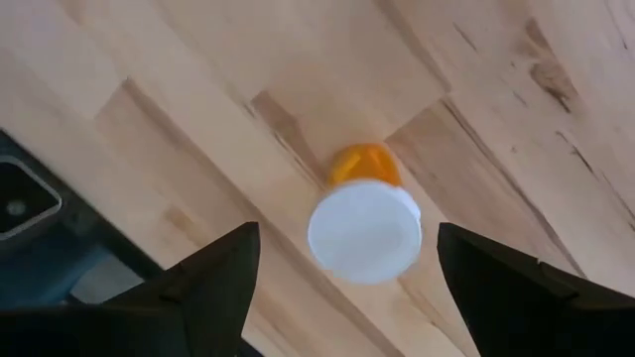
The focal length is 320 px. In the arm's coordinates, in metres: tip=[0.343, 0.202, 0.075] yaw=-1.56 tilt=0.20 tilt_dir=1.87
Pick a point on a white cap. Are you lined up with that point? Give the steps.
White cap: at (364, 223)
Where the gripper would land: (358, 208)
Gap right in the image ≈ 0.003 m
Gap up in the image ≈ -0.006 m
Image right, in the arm's axes = (cos(yaw), sin(yaw)) = (cos(-1.56), sin(-1.56)) = (0.011, -1.000)
Image up, in the arm's axes = (-sin(yaw), cos(yaw)) = (1.000, 0.011)
Move = gap right · image right + gap up · image up = 0.003 · (0.011, -1.000) + (-0.006) · (1.000, 0.011) = (-0.006, -0.003) m
New position = tip + move = (0.343, 0.202) + (-0.006, -0.003) = (0.337, 0.199) m
Length of the move = √((-0.006)² + (-0.003)²) = 0.007 m
Lined up (within 0.02 m)? 0.007 < 0.02, so yes
